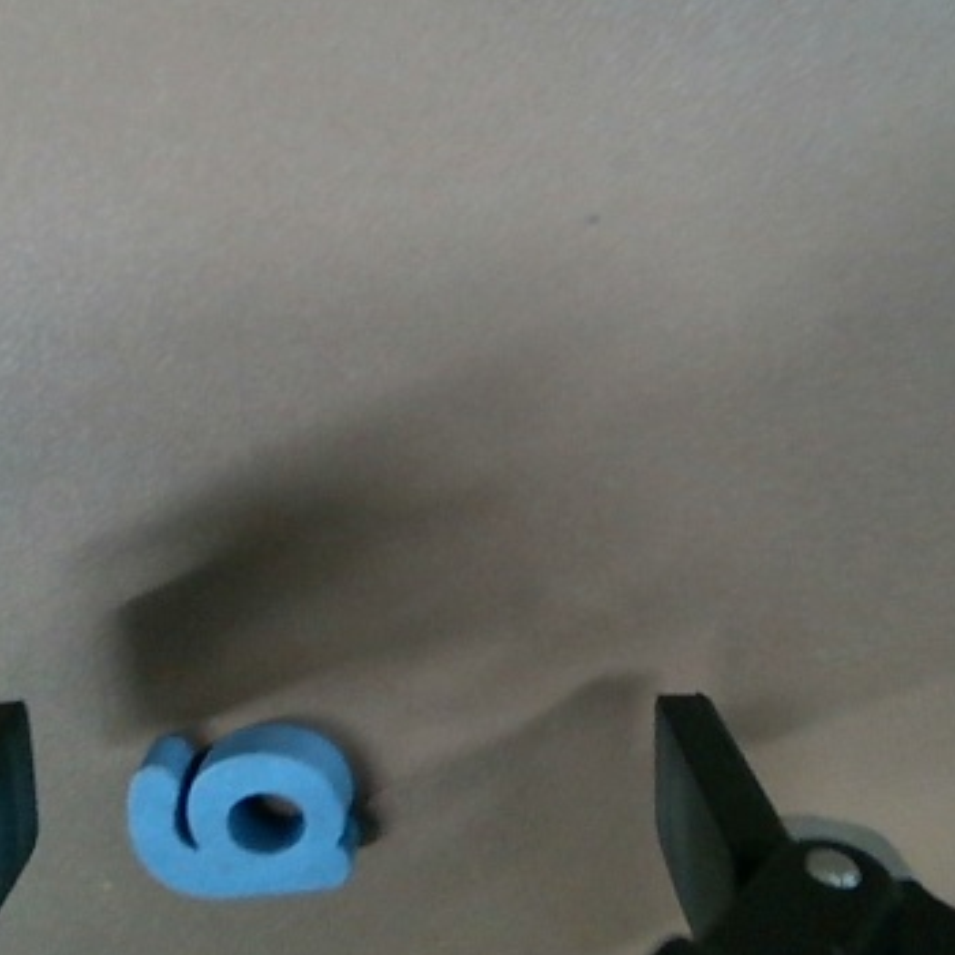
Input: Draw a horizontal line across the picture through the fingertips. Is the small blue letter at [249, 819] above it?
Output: no
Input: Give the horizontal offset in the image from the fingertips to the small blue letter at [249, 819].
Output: left: 15 millimetres
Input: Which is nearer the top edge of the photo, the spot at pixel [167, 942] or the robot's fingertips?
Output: the robot's fingertips
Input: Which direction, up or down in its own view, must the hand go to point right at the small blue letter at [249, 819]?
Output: down
